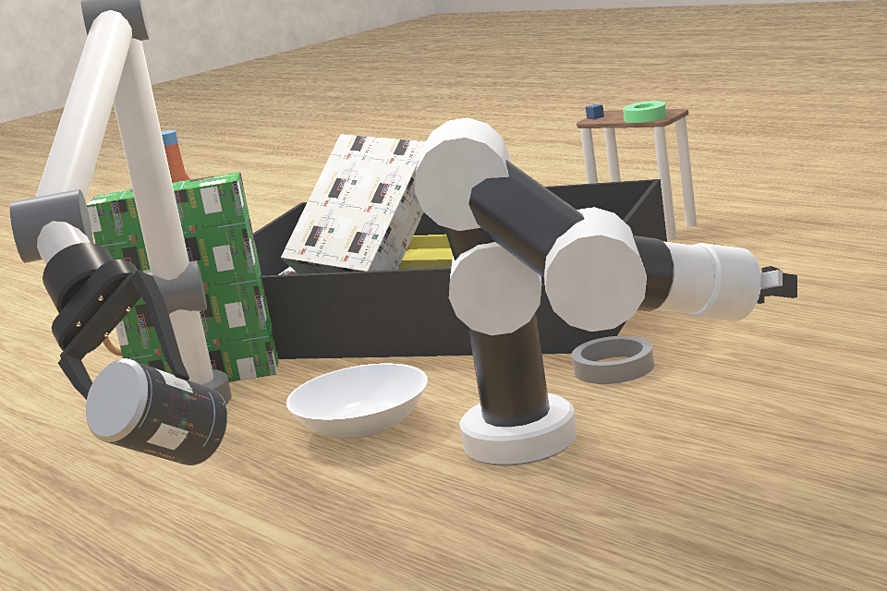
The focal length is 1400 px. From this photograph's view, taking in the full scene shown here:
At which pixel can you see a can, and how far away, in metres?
(155, 413), 1.203 metres

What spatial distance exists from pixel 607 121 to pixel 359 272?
1.846ft

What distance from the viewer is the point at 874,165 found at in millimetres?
2437

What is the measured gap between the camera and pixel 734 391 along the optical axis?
1594mm

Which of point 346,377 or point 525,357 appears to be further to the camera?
point 346,377

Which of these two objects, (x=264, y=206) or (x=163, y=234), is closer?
(x=163, y=234)

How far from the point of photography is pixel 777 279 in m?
1.407

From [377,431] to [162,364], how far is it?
40.3 cm

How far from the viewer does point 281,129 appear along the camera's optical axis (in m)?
3.727

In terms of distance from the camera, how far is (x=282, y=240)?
2.230 metres

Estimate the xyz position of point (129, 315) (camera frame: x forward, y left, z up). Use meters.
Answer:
(1.852, 0.414, -0.026)

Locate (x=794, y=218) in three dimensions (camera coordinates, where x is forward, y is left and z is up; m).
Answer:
(2.209, -0.552, 0.121)

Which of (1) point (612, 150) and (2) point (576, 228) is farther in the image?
(1) point (612, 150)

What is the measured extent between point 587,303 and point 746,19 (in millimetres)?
3203

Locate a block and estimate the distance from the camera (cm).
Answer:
(594, 111), 223.2 cm

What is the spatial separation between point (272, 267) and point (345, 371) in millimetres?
506

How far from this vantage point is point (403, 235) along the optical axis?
1.950m

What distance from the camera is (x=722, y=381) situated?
1.625 meters

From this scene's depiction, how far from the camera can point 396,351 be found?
1.877 m
